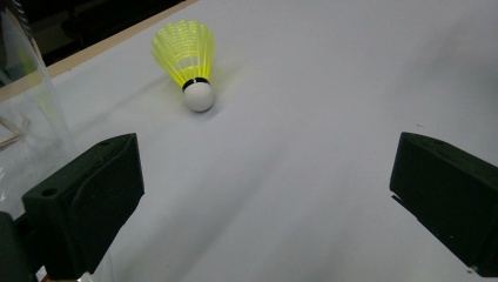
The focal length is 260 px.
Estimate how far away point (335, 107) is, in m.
0.223
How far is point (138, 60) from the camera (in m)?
0.315
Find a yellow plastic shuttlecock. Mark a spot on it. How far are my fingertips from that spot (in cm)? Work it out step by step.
Where the fingertips would meet: at (270, 158), depth: about 11.4 cm
Yellow plastic shuttlecock: at (183, 39), depth: about 23.4 cm
Forward = object depth - fingertip depth = 23.4 - 11.4 = 12.0 cm
Right of the fingertips: about -7.0 cm
Down from the fingertips: about -10.1 cm
Total distance = sqrt(forward^2 + right^2 + down^2) = sqrt(12.0^2 + (-7.0)^2 + (-10.1)^2) = 17.2 cm
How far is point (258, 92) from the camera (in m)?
0.249
